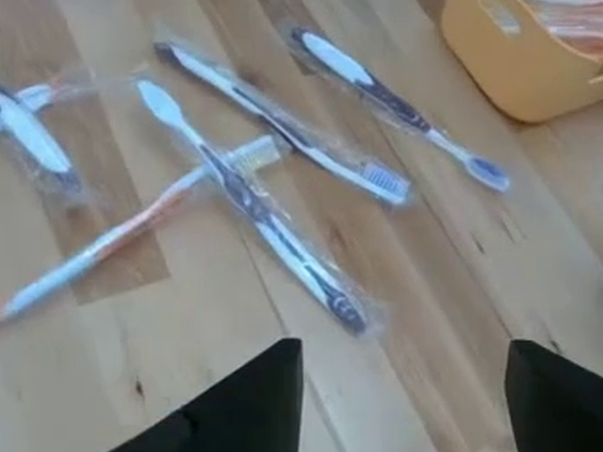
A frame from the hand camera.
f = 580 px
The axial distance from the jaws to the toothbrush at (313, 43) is 13.0 inches.
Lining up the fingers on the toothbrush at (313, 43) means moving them 1.5 inches to the left and 2.3 inches up.
